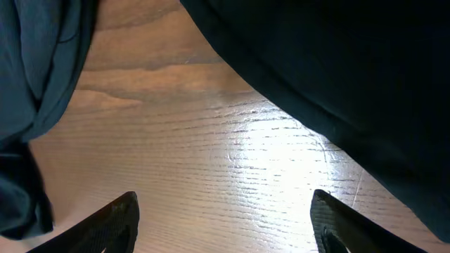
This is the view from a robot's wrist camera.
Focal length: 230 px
> How much space is there between your fingertips and the black cloth near [342, 58] (inches)?
3.1 inches
